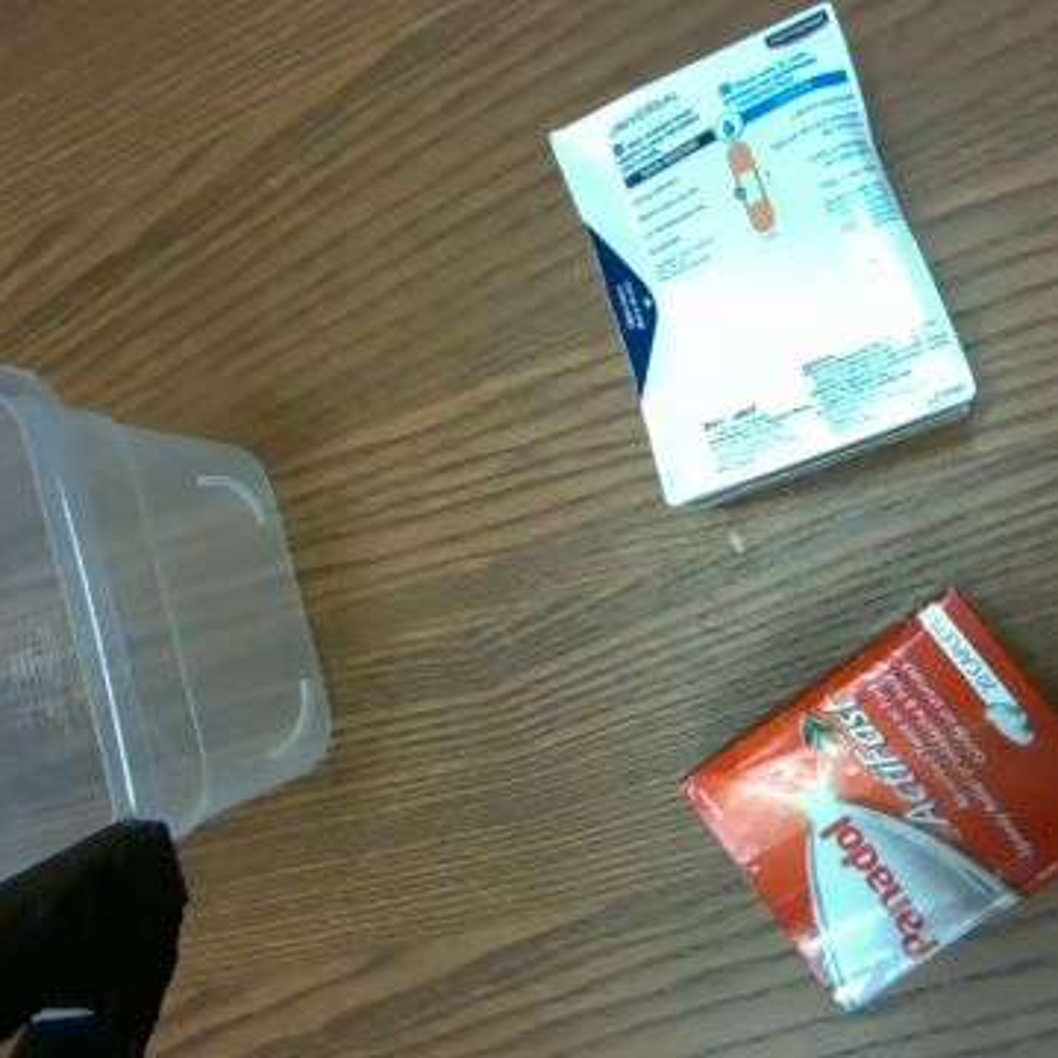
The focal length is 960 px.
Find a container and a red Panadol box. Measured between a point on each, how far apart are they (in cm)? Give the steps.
Container: at (207, 636), depth ≈ 25.2 cm
Red Panadol box: at (909, 794), depth ≈ 23.3 cm
Offset in the image plane ≈ 18.4 cm
Depth offset = 25.2 - 23.3 = 1.9 cm
Total distance = √(offset in the image plane² + depth offset²) = √(18.4² + 1.9²) = 18.5 cm
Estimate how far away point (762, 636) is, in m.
0.276
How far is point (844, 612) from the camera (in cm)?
27.0
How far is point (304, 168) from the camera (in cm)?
32.4
